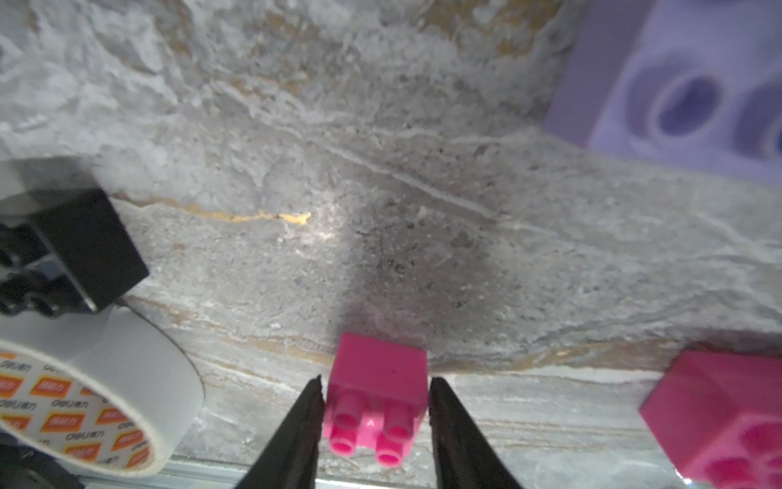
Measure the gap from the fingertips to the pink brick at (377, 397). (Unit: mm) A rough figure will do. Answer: 12 millimeters
